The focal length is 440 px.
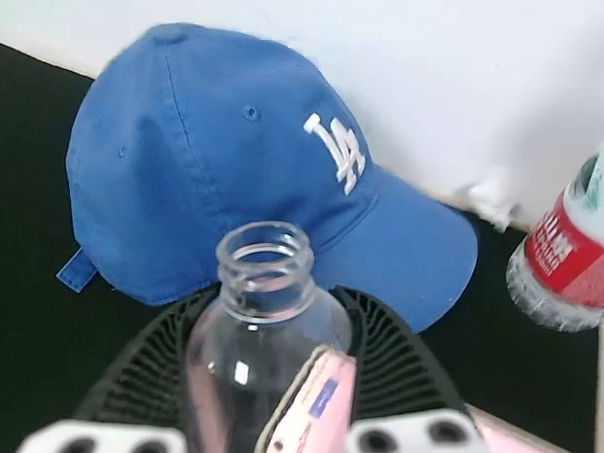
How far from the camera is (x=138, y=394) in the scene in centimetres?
9.1

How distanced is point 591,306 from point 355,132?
0.482 feet

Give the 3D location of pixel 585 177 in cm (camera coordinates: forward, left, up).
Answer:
(18.6, -11.8, 2.1)

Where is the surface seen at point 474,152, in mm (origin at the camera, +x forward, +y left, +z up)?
(314, -122, 53)

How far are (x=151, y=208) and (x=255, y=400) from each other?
13.5 cm

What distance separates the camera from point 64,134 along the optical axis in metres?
0.332

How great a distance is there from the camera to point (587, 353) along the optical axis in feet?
0.821

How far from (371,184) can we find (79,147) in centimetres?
16.0

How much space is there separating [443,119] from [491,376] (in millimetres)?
167

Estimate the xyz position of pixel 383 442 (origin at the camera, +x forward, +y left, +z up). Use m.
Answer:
(0.077, -0.014, -0.037)

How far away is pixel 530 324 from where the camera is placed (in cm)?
25.8

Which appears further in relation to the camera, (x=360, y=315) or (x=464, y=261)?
(x=464, y=261)

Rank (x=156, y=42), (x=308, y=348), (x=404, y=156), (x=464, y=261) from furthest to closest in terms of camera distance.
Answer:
(x=404, y=156) → (x=464, y=261) → (x=156, y=42) → (x=308, y=348)

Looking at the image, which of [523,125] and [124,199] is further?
[523,125]

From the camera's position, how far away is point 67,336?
0.241 meters

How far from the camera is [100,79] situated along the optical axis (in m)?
0.226

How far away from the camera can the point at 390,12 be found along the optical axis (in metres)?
0.262

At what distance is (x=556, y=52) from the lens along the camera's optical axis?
24.4cm

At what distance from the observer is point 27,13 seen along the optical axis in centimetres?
37.7

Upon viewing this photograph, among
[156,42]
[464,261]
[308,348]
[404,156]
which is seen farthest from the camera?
[404,156]

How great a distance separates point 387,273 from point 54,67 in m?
0.329

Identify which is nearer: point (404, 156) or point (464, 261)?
point (464, 261)

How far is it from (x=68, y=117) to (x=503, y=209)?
32.9 cm
